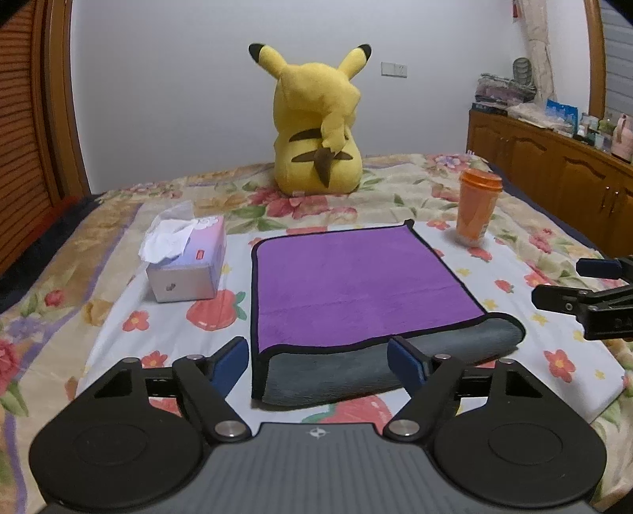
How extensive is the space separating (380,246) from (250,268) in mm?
213

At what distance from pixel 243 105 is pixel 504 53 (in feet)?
6.141

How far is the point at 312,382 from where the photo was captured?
25.2 centimetres

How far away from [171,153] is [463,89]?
191.4 cm

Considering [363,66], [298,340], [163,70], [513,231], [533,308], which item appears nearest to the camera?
[298,340]

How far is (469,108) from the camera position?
1607 millimetres

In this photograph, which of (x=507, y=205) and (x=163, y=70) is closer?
(x=507, y=205)

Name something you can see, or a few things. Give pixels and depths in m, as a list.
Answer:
- bedspread [118,332]: 0.307 m

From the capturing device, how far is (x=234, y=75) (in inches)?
51.19

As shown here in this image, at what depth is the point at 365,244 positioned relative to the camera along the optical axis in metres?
0.487

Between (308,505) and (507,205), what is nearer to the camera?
(308,505)

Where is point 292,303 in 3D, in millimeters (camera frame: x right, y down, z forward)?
(-34, 37, 364)

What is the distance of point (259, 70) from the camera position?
1.317 m

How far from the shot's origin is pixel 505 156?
140.9 centimetres

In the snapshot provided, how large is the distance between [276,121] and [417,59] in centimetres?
134.2

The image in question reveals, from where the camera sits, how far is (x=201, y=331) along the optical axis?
0.323 m

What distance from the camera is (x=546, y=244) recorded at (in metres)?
0.557

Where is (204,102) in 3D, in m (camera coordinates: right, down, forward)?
(-0.641, -0.954, 1.351)
